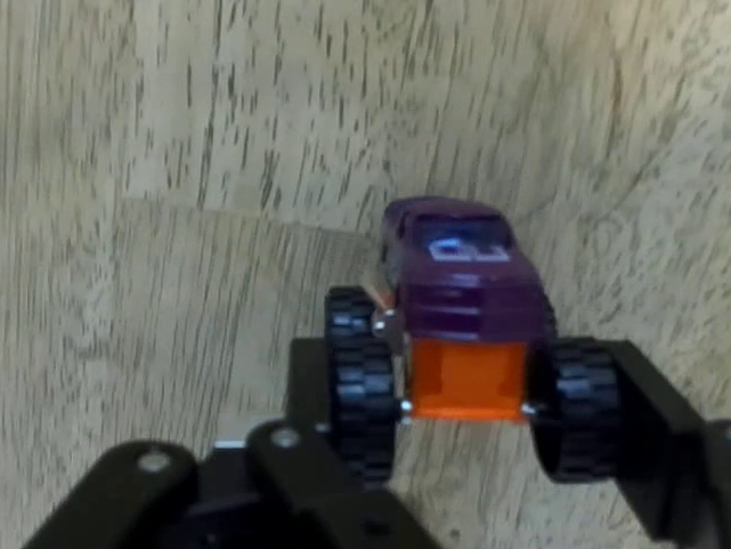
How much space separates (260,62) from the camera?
195mm

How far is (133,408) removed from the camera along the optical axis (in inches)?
9.22

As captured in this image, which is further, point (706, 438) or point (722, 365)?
point (722, 365)

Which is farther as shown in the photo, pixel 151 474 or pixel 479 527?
pixel 479 527

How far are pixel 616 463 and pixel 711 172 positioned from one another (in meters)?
0.09

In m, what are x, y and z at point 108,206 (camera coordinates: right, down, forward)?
(-0.065, -0.017, 0.208)

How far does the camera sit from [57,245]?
0.696ft

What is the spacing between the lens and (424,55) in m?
0.20

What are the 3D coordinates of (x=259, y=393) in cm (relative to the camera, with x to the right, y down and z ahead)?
(-3.0, 3.3, 23.4)

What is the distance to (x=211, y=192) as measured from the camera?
0.683 feet

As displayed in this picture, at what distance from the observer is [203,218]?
211 millimetres

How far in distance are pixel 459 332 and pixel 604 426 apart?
3.1 cm

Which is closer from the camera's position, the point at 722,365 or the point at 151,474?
the point at 151,474

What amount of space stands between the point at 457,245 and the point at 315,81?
0.185ft

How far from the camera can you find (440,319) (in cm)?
15.8

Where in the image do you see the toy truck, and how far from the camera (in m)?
[470, 288], 0.158 m

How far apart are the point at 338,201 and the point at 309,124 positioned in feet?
0.07

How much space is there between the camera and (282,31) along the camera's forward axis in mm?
193
